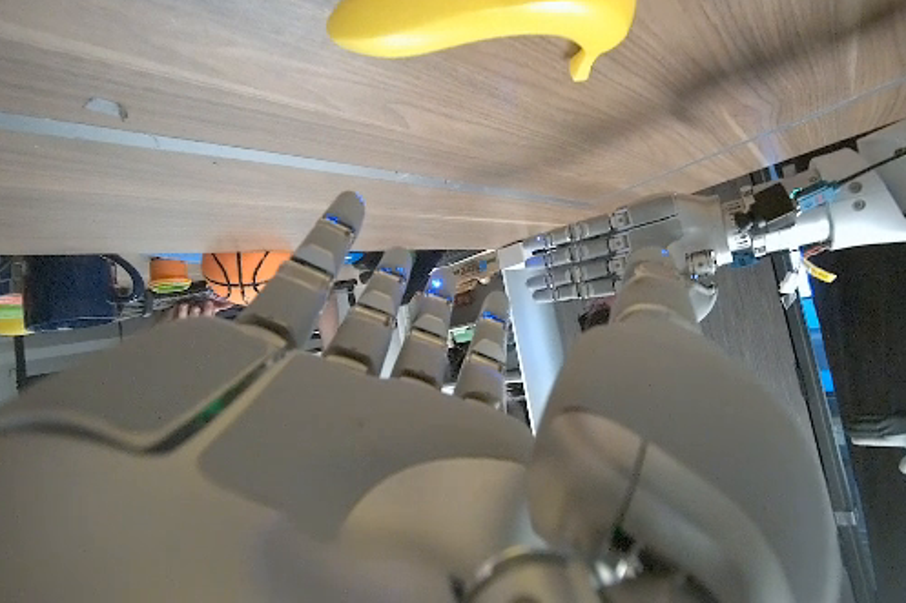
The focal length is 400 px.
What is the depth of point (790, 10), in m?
0.28
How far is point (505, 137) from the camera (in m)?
0.37
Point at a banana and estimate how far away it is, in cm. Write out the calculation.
Position in the image: (478, 8)
Opposite edges: (332, 14), (635, 14)
Size in the image = 635 - 332 = 303 px
True size ≈ 14.3 cm
Depth = focal length × true size / size in the image = 400 × 14.3 / 303 = 18.9 cm
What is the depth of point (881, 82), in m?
0.45
